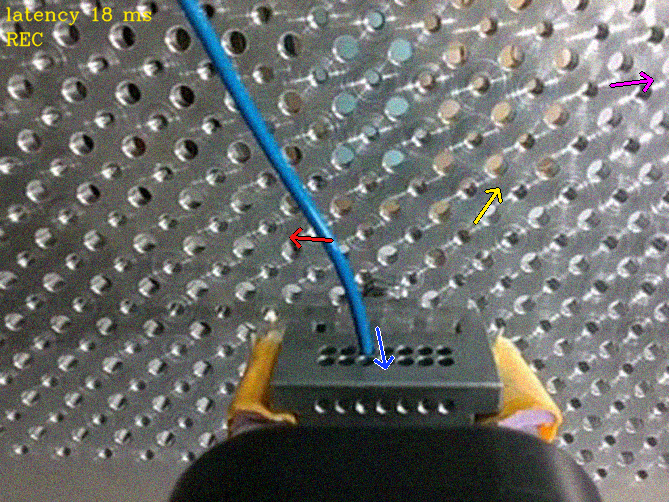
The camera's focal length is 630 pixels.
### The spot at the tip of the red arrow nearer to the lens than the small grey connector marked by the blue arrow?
nope

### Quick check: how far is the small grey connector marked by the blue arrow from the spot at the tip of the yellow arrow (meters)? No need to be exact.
0.15m

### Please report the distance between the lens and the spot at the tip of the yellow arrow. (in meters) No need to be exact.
0.25m

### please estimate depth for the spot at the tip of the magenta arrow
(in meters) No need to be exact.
0.23m

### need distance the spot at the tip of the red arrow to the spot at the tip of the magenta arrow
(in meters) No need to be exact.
0.15m

